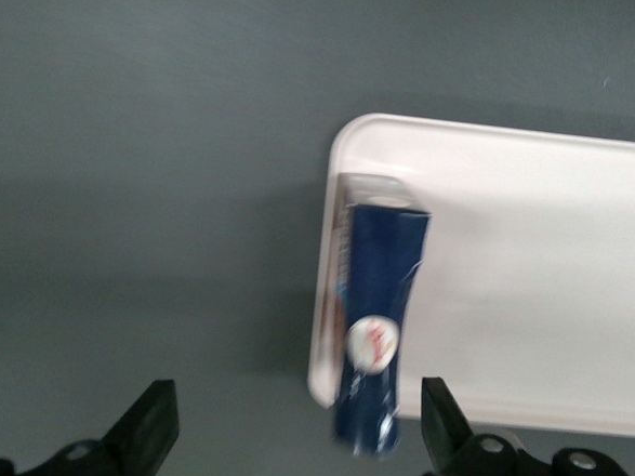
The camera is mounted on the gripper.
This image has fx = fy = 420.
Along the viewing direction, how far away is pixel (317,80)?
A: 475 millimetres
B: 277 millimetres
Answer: B
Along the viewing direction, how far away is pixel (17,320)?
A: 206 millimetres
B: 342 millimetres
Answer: B
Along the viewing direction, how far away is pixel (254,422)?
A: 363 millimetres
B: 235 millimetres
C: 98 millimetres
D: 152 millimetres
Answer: A
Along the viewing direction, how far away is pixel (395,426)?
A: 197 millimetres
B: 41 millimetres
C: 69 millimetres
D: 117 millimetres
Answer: A
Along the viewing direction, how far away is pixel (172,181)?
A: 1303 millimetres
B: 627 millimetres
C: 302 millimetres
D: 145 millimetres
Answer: C
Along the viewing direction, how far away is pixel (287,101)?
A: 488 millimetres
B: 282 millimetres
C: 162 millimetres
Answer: B
